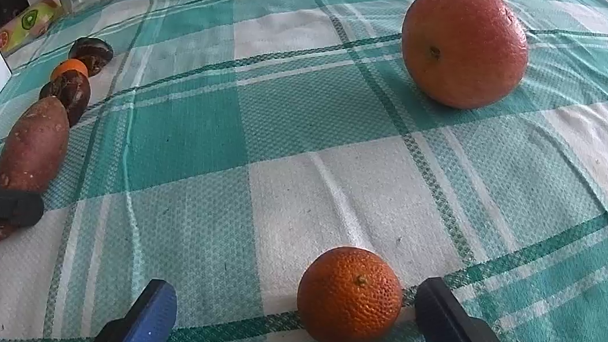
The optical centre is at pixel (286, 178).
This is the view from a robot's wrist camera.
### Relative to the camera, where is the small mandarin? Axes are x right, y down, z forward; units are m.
(0.016, 0.031, 0.096)

